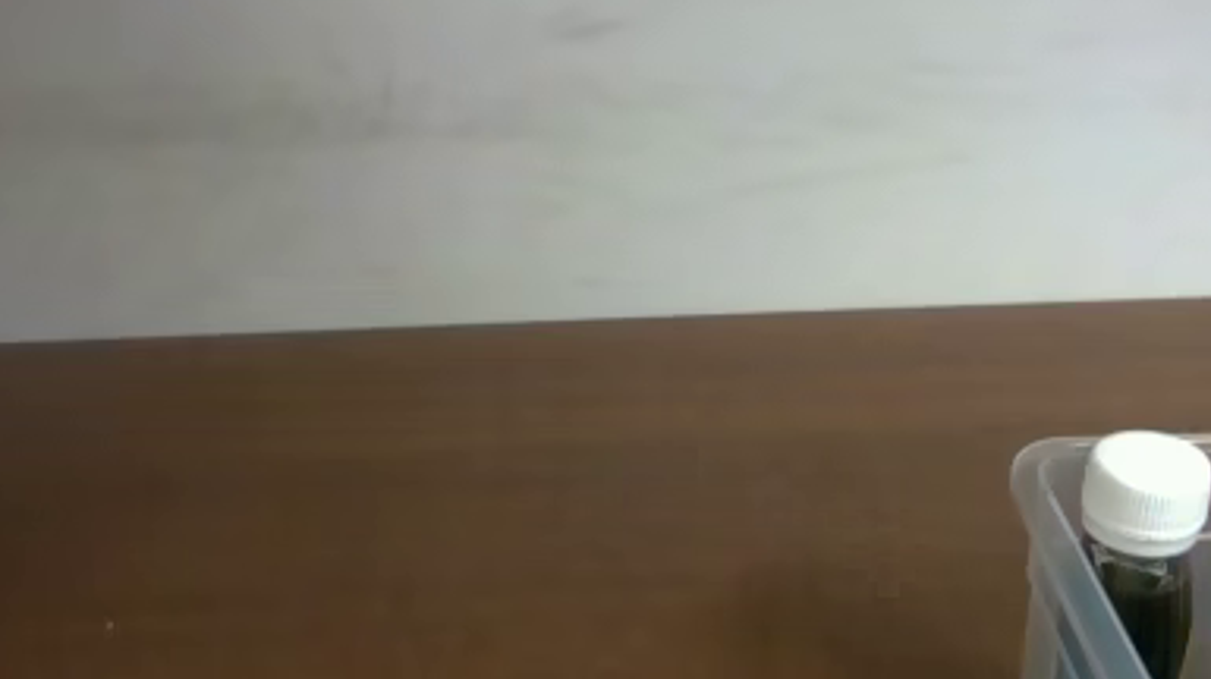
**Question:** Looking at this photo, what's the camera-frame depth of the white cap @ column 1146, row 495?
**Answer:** It's 25.1 cm away.

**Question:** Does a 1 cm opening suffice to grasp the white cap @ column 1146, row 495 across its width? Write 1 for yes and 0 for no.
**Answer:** 0

